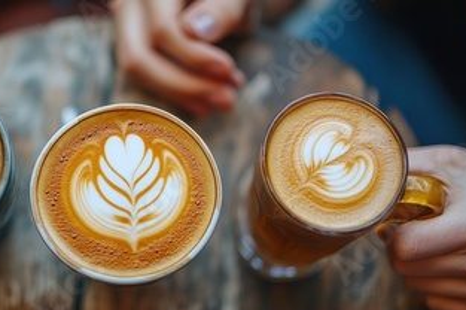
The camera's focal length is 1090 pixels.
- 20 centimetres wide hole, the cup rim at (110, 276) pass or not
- Yes.
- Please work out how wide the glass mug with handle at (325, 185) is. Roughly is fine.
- 10 centimetres.
